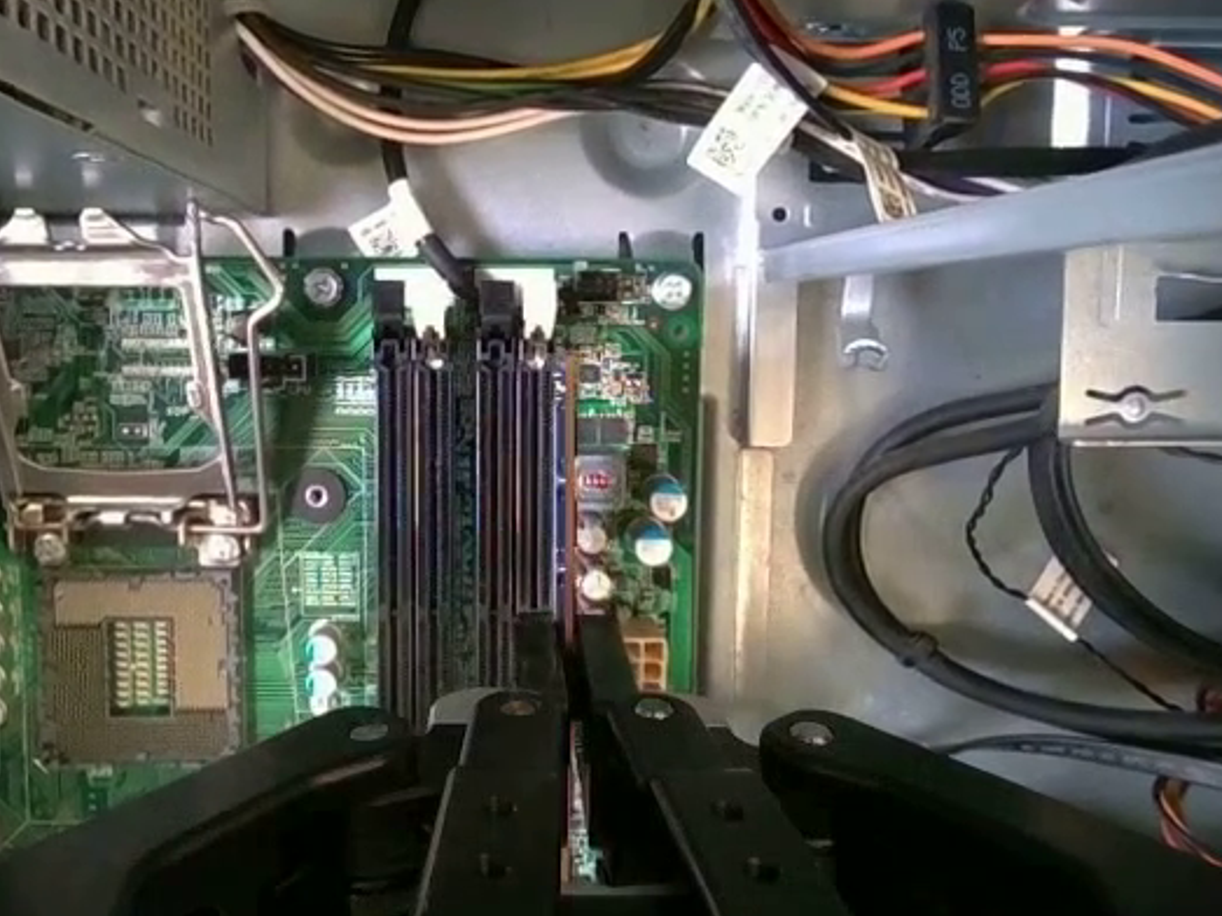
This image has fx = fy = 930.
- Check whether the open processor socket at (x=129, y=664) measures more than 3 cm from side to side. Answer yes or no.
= Yes.
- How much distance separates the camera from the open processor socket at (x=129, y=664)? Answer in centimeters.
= 19.5
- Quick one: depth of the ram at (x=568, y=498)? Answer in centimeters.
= 19.0
